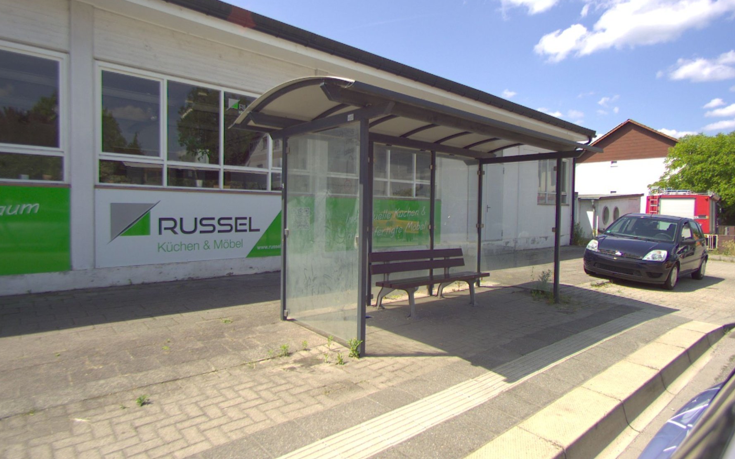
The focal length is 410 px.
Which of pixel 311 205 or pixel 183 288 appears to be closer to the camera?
pixel 183 288

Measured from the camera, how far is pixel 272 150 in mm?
8352

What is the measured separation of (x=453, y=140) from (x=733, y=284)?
24.7ft

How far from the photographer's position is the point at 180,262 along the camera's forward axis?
7.18m

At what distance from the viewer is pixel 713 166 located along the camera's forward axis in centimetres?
2983

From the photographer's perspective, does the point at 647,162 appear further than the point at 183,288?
Yes

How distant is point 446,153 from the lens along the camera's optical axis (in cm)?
739

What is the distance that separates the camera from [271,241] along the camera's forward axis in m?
8.38

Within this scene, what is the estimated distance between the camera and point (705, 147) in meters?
30.8

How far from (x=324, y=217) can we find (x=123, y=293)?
437cm

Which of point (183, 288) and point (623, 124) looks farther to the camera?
point (623, 124)

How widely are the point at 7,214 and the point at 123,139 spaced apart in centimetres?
861

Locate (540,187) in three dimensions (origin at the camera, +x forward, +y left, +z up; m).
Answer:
(16.72, -6.96, 1.64)

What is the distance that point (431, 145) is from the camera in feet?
21.2

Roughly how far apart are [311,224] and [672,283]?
744 centimetres

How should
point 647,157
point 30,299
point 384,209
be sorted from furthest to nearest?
point 647,157, point 384,209, point 30,299

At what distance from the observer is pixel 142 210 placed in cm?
674

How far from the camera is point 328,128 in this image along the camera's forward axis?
4.25 metres

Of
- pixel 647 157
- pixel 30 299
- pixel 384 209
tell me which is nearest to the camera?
pixel 30 299

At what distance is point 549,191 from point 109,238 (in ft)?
51.2

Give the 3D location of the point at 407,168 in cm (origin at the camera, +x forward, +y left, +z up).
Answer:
(1951, -188, 282)

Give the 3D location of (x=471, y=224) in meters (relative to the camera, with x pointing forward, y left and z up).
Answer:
(13.14, -3.30, 0.16)

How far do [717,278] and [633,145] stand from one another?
105ft
